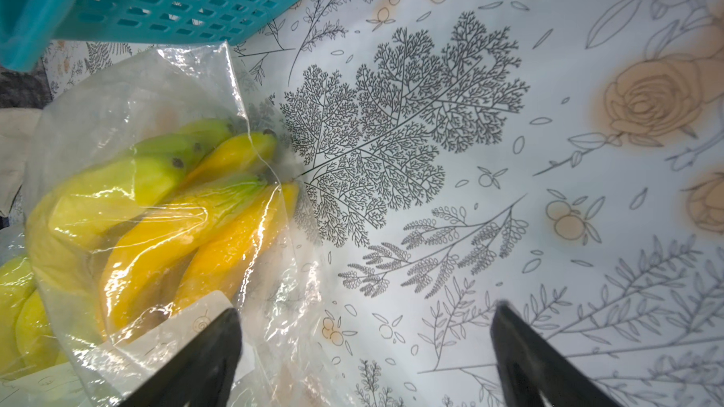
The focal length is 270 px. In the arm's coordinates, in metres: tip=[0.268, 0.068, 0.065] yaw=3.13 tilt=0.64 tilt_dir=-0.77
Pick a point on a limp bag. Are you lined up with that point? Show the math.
Limp bag: at (164, 195)
Going straight down, the gripper lands at: (414, 265)
Error right in the image ≈ -0.116 m
Error up in the image ≈ 0.036 m
Image right, in the arm's axes = (cos(yaw), sin(yaw)) = (cos(3.13), sin(3.13)) = (-1.000, 0.012)
Image up, in the arm's axes = (-sin(yaw), cos(yaw)) = (-0.012, -1.000)
Move = error right × image right + error up × image up = -0.116 × (-1.000, 0.012) + 0.036 × (-0.012, -1.000) = (0.116, -0.037) m
New position = tip + move = (0.268, 0.068) + (0.116, -0.037) = (0.384, 0.031) m
Distance to move = √(0.116² + (-0.037)²) = 0.122 m
Lined up (within 0.02 m)? 0.122 ≥ 0.02, so no
